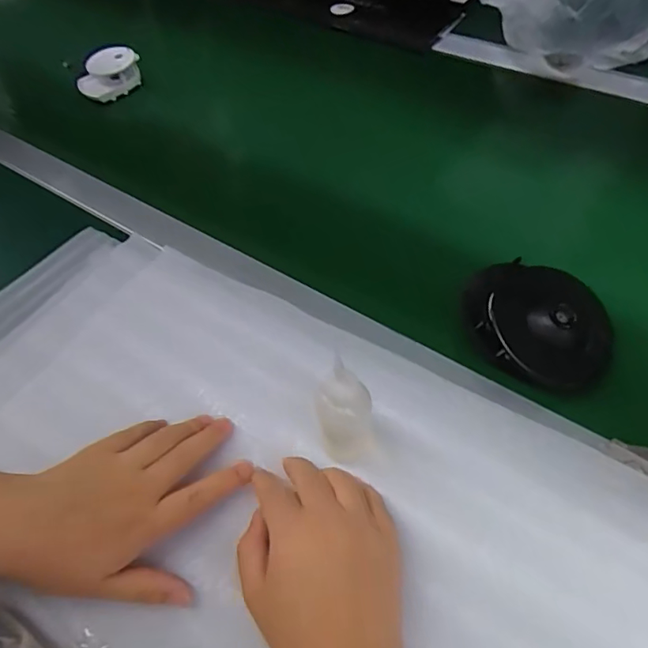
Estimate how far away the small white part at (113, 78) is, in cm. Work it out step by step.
Edges: (76, 79), (141, 79)
True size ≈ 8.7 cm
Size in pixels = 141 − 76 = 65 px
Focal length ≈ 520 px
Depth = focal length × true size / size in pixels = 520 × 8.7 / 65 = 69.6 cm
